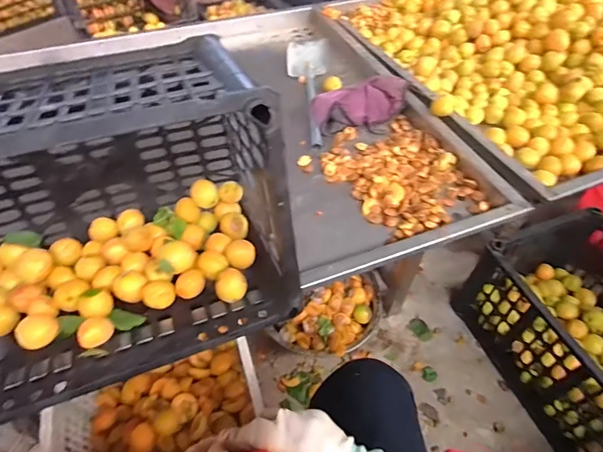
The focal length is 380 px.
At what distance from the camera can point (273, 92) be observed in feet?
1.199

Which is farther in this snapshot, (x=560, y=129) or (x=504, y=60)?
(x=504, y=60)

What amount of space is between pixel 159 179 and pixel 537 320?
2.713 feet

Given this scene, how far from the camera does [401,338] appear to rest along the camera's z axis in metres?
1.023

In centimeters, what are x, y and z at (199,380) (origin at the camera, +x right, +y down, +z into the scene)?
(-22.2, 33.6, 83.6)

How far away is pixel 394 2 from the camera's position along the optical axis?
4.474 feet

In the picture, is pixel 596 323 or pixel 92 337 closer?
pixel 92 337

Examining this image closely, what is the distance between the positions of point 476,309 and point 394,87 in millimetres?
609

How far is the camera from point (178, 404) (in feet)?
2.451

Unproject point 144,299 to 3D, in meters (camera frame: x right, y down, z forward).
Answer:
(-0.231, 0.108, 0.564)

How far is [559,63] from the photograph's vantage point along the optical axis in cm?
100.9

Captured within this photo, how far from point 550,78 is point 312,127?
26.04 inches

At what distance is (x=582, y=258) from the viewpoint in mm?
1015

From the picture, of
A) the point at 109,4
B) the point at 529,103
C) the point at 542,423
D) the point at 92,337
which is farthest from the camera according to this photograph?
the point at 109,4

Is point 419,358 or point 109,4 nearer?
point 419,358

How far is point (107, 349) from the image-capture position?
53.5 centimetres

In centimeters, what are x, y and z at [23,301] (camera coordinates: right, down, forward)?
(-41.5, 11.2, 57.2)

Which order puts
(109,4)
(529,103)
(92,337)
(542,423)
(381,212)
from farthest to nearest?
1. (109,4)
2. (529,103)
3. (542,423)
4. (381,212)
5. (92,337)

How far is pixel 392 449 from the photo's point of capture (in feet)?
1.610

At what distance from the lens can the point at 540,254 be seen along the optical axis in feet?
3.351

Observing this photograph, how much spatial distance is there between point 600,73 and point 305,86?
0.745 metres

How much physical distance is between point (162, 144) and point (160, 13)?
1236mm

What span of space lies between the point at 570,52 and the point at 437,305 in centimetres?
76.7
